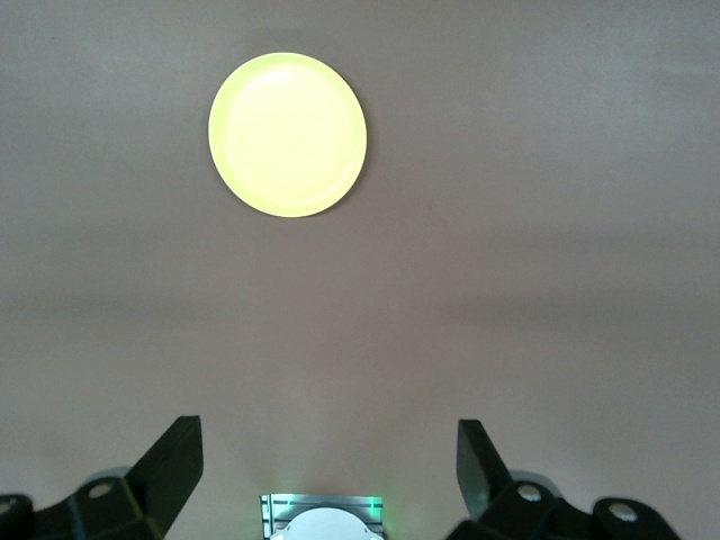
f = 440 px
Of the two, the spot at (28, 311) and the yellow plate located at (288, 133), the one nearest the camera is the yellow plate located at (288, 133).
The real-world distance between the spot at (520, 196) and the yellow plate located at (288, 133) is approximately 30 cm.
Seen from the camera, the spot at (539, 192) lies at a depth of 54 cm.
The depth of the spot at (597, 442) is 65 cm.
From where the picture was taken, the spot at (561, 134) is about 52 cm away.
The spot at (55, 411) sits 65 cm from the camera.
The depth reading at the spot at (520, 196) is 54 cm.
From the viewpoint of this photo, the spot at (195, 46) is 50 cm away.
